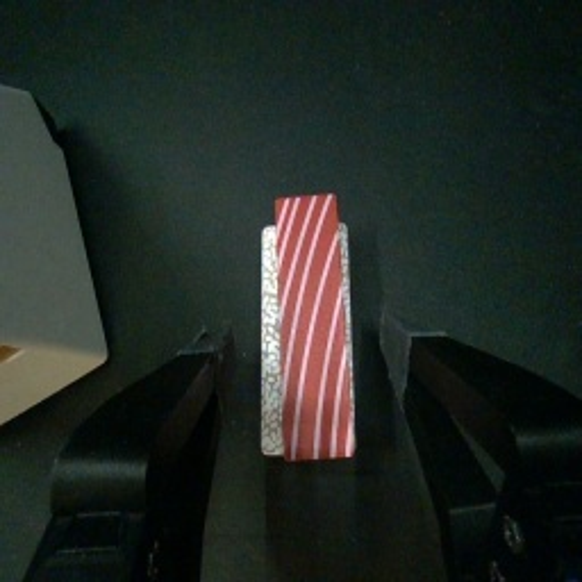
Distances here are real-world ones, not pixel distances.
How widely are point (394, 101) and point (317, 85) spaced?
0.04 meters

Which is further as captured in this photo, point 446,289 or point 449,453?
point 446,289

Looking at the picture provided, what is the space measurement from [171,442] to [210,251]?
97mm

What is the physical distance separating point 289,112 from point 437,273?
0.09 m

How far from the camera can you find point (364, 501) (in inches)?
5.66

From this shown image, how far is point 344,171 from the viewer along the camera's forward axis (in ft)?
0.55

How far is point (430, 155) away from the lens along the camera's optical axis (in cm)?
16.5

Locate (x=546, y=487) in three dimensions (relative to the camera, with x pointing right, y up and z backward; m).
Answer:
(0.051, -0.030, -0.072)

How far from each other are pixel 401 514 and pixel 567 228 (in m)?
0.12

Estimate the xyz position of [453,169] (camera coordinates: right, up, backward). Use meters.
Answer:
(0.073, 0.041, -0.162)

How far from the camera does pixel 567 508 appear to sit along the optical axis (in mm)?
69

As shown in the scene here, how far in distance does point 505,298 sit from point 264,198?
0.11 meters

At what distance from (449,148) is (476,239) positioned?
0.114 feet

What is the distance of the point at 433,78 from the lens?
0.17 m

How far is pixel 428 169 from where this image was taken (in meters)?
0.16

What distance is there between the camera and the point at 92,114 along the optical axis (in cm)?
19.5

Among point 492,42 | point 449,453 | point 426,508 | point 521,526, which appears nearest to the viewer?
point 521,526

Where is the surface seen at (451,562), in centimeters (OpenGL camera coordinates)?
(4.5, -5.9, -10.1)

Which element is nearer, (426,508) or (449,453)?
(449,453)

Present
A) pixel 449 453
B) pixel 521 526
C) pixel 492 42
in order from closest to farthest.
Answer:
pixel 521 526
pixel 449 453
pixel 492 42

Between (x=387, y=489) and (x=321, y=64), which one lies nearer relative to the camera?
(x=387, y=489)

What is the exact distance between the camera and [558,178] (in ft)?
0.51

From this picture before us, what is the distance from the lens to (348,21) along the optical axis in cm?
18.5
